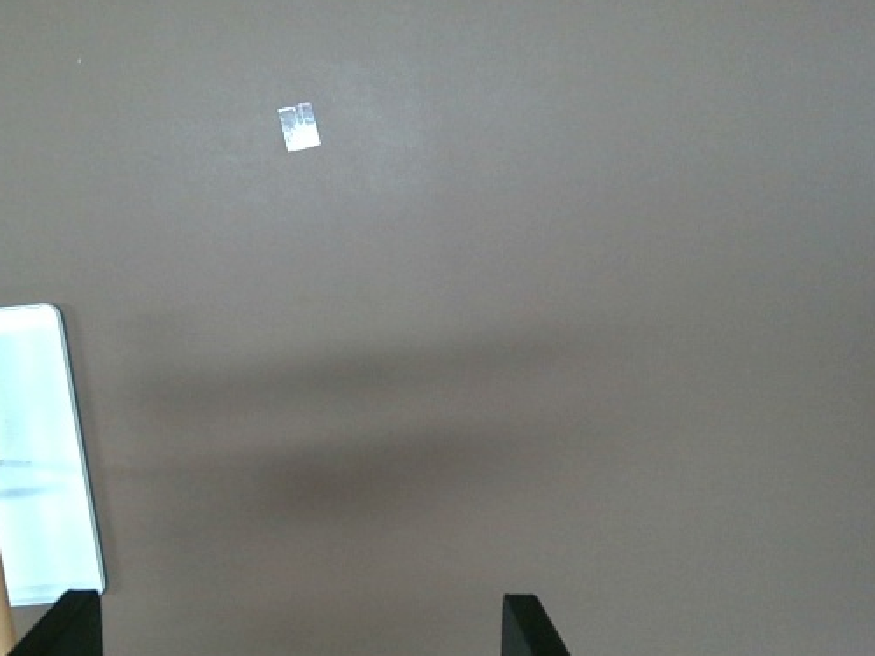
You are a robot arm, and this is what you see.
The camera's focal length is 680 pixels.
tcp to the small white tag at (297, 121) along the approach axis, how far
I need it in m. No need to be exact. 0.34 meters.
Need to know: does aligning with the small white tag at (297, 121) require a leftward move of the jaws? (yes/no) Yes.
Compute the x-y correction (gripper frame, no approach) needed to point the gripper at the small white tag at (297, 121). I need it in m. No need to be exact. Left by 0.03 meters, then up by 0.20 meters.
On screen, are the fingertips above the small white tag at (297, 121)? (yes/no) No.
